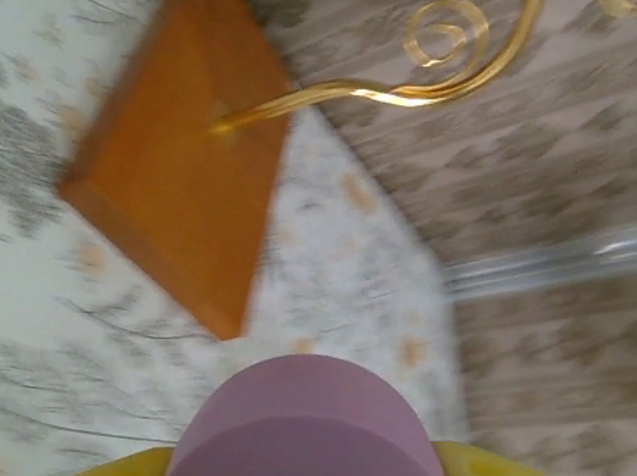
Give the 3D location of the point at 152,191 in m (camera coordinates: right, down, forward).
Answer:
(-0.074, -0.021, 0.250)

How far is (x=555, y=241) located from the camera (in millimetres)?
793

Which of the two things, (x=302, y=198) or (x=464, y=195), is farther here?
(x=464, y=195)

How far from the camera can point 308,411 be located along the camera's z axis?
0.07 m

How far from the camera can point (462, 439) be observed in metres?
0.72

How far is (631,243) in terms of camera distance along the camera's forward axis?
30.26 inches

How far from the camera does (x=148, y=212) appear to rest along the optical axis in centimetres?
24.3

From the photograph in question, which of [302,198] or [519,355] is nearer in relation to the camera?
[302,198]

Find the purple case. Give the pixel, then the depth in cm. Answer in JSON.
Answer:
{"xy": [305, 470], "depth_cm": 6.5}

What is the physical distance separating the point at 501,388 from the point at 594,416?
11.9 centimetres

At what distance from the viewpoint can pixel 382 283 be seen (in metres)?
0.56

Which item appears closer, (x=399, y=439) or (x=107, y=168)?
(x=399, y=439)

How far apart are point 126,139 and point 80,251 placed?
0.172 ft

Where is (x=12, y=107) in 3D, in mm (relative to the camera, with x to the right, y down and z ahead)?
(-117, -50, 213)

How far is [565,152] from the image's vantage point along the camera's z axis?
1.993 ft

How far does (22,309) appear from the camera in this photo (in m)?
0.20

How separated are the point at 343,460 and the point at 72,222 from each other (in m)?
0.19

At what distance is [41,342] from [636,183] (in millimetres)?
666
